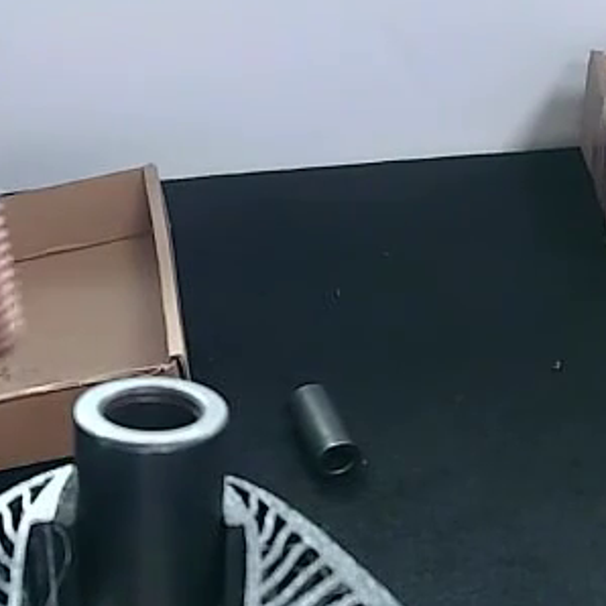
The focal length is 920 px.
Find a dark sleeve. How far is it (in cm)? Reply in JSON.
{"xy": [151, 543], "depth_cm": 11.6}
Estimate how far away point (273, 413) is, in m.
0.387
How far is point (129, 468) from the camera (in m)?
0.113
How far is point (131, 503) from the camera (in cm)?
11.4
